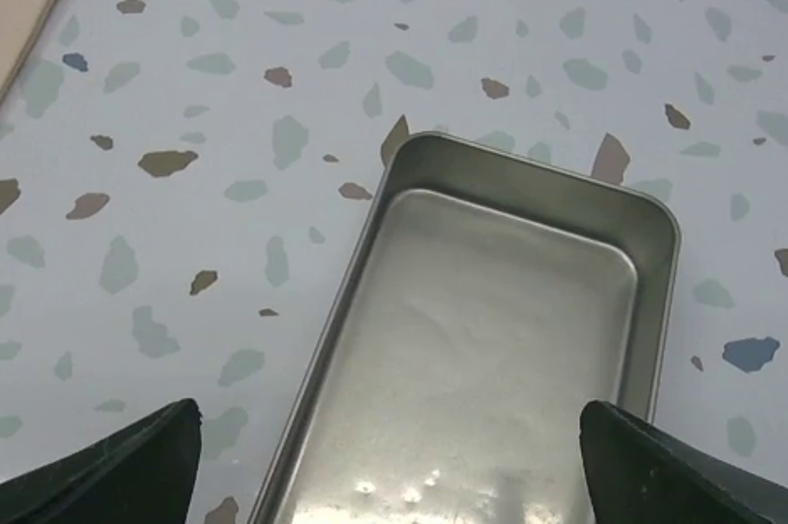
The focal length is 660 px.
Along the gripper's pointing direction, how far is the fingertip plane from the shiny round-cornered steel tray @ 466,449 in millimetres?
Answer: Along the gripper's pointing direction, the shiny round-cornered steel tray @ 466,449 lies ahead of the fingertips by 16 mm.
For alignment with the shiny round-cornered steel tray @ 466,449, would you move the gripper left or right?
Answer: The lateral correction needed for the shiny round-cornered steel tray @ 466,449 is to the right.
